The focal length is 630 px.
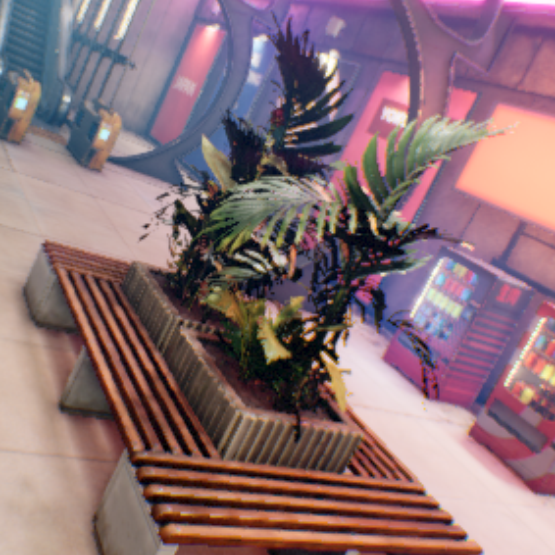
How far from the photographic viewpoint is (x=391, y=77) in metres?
13.1

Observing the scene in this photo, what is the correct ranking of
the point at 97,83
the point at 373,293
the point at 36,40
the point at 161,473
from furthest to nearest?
the point at 97,83
the point at 36,40
the point at 373,293
the point at 161,473

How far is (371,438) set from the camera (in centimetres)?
583

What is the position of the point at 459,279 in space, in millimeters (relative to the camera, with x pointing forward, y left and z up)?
(9836, -2642, 50)

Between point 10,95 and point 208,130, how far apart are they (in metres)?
5.45

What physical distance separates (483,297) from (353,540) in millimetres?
5831

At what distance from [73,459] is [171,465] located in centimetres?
95

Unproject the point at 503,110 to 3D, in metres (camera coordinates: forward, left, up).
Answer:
(10.65, -3.66, 2.82)

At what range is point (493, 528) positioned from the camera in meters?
6.87

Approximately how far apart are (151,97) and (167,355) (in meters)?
19.5

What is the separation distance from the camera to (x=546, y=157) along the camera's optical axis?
990 centimetres

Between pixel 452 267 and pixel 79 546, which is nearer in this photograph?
pixel 79 546

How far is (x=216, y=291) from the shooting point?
455cm

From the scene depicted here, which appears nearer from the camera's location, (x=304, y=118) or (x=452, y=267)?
(x=304, y=118)

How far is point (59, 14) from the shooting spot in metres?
19.0

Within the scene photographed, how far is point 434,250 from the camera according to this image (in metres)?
11.5

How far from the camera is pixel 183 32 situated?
72.9 ft

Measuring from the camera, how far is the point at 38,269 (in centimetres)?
625

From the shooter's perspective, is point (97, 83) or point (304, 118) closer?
point (304, 118)

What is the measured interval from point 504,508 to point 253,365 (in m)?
4.03

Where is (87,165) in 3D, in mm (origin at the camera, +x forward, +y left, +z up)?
(13491, 4304, 2549)

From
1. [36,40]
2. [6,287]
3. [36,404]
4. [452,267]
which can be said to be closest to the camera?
[36,404]

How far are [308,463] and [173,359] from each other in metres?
1.30
